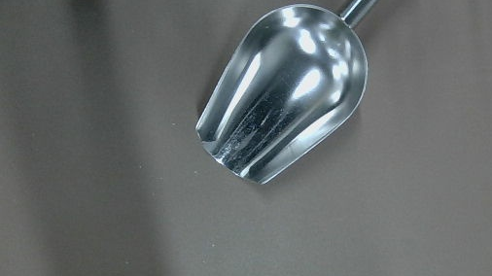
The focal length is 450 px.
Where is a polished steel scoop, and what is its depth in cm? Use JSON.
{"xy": [282, 95], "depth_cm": 34.8}
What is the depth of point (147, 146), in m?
0.36
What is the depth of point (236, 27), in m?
0.36
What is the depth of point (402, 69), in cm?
38.2
